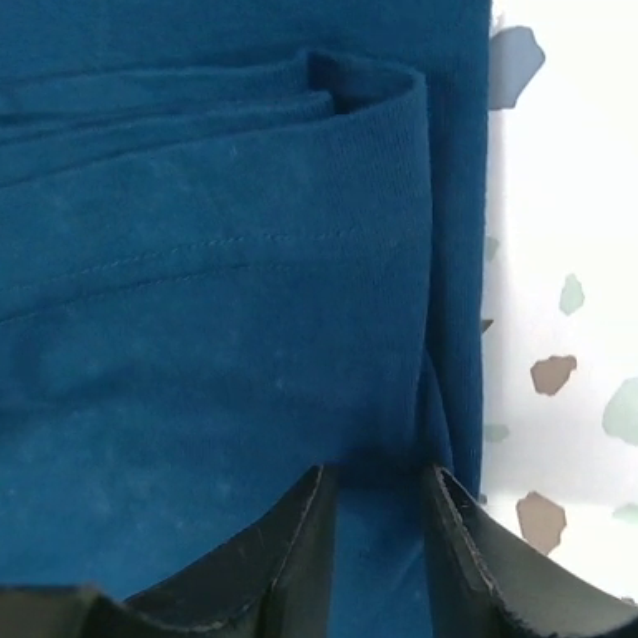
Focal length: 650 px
How far away from the fingertips is the navy cloth at (161, 244)?
A. 7.1cm
B. 13.4cm
Answer: A
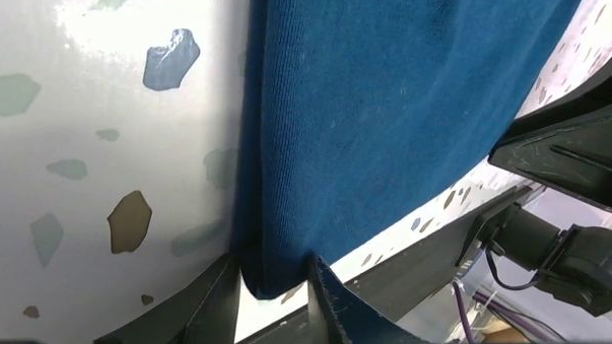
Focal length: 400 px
How far away from the fingertips is the navy cloth at (396, 58)?
A. 21.7cm
B. 13.5cm
C. 8.4cm
Answer: C
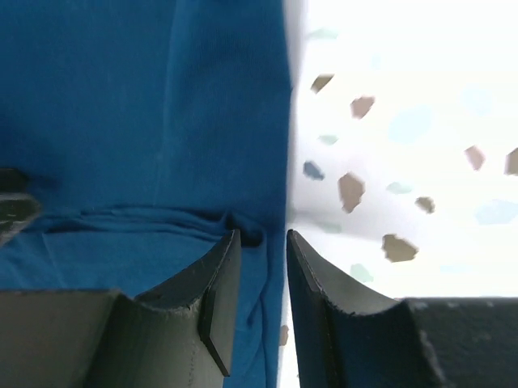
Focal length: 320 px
How far away from the fingertips is the navy cloth at (144, 109)?
A. 4.7cm
B. 8.2cm
Answer: B
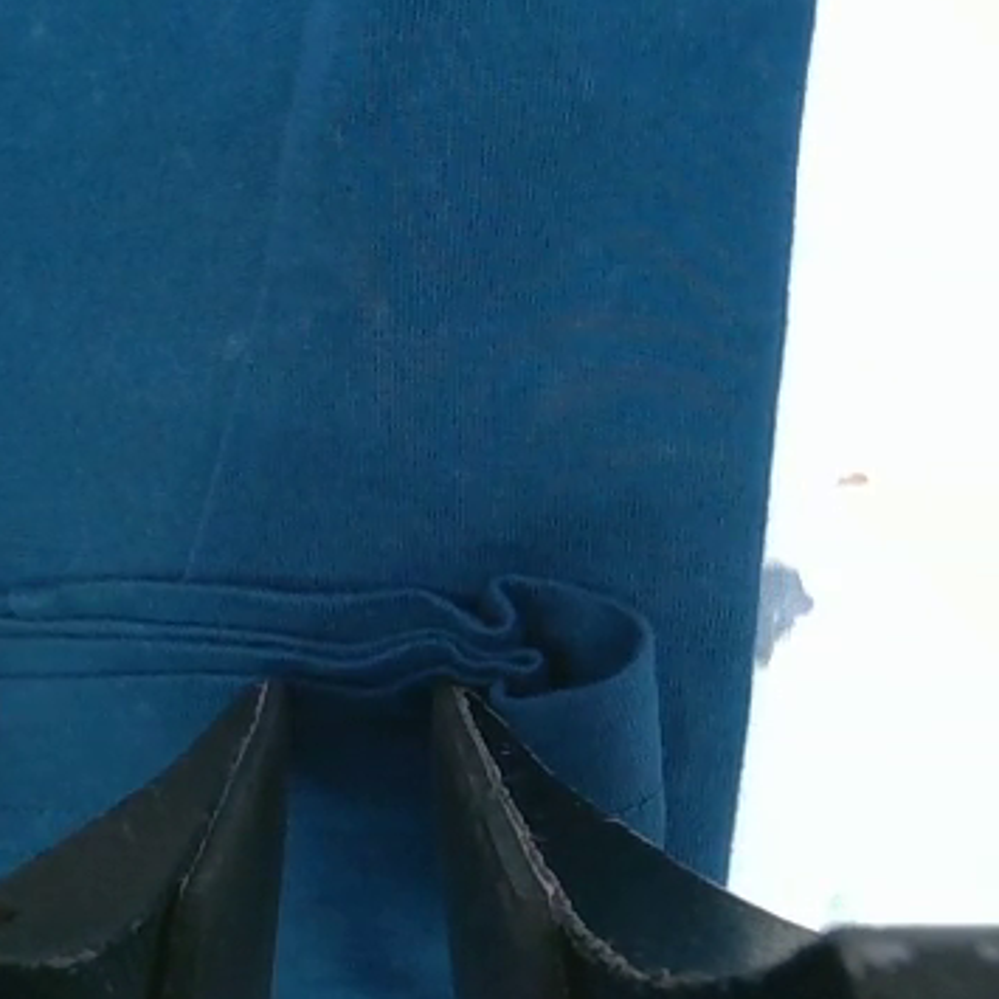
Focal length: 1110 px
How far away from the fingertips is the navy cloth at (187, 294)?
A. 25.2cm
B. 12.2cm
C. 2.8cm
D. 5.9cm
Answer: D
